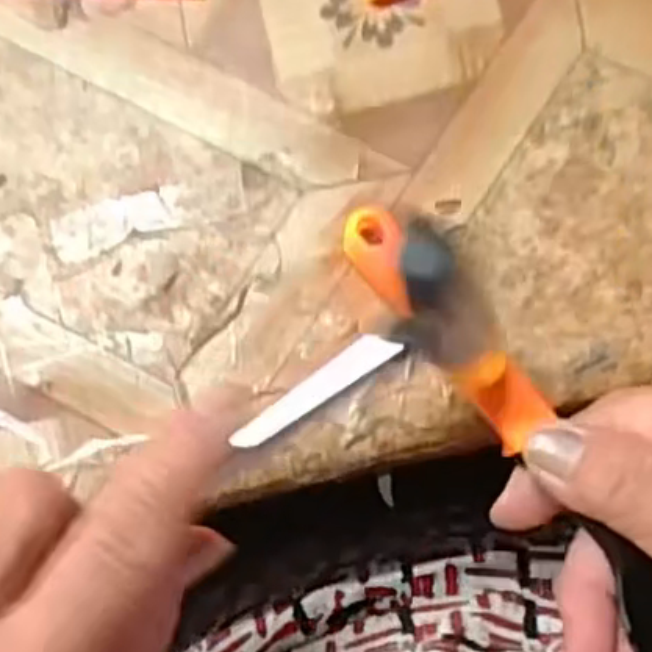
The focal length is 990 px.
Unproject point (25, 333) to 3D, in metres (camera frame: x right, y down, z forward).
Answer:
(-0.085, 0.003, 0.279)

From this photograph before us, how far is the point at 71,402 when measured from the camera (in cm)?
27.5

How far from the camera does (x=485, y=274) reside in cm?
27.6

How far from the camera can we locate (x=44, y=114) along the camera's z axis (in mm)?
293

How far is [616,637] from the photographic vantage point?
25.6cm

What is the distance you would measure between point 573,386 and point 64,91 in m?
0.17

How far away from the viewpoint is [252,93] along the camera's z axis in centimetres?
28.8

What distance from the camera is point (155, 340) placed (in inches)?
10.93

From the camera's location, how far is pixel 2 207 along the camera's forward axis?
289mm

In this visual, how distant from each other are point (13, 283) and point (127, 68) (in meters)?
0.07

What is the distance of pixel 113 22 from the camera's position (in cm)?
29.6

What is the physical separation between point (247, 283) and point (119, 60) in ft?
0.24

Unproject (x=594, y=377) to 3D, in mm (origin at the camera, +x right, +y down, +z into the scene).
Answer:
(72, 15, 269)

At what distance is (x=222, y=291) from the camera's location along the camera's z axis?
27.8cm

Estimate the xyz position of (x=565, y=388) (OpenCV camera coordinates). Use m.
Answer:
(0.064, 0.018, 0.269)
